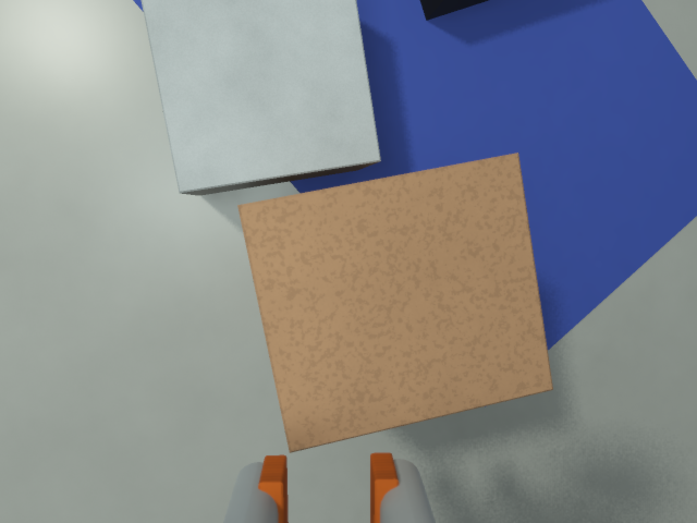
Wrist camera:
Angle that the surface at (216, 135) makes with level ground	0 degrees
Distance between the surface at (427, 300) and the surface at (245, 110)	0.152 m
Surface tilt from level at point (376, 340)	0 degrees
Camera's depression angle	80 degrees
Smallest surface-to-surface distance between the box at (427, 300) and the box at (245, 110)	0.010 m
